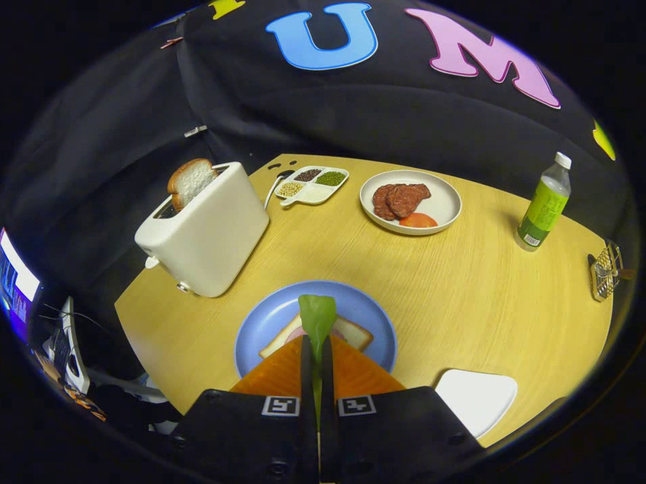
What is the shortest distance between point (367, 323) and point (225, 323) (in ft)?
0.70

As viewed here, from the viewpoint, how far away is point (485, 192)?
0.42m

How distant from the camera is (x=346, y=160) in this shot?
0.62 m

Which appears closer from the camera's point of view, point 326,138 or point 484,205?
point 484,205

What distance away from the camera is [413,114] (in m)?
0.43

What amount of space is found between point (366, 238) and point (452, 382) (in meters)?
0.30

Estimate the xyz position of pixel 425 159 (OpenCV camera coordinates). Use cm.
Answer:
(27.9, -26.0, 51.8)

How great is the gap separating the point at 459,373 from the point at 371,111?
661mm

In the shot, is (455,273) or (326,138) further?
(326,138)

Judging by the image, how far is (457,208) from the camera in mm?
360

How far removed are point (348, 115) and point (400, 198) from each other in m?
0.36

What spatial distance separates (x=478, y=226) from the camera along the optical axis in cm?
35.0

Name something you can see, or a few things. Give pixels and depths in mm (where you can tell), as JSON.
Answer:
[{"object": "small wire rack", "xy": [603, 273]}, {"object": "green-labelled bottle", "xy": [546, 205]}, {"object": "blue plate", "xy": [260, 323], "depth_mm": 278}, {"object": "green leaf", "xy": [317, 316]}, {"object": "round wooden table", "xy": [474, 302], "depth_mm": 251}, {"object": "white toaster", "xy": [206, 232], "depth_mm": 290}]

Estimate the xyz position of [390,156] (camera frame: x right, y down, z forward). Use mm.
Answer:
(195, -284, 576)

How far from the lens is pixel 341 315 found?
0.28 m

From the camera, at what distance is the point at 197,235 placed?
0.27 metres

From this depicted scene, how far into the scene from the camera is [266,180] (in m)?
0.62

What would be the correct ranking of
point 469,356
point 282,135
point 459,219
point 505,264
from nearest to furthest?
point 469,356 → point 505,264 → point 459,219 → point 282,135
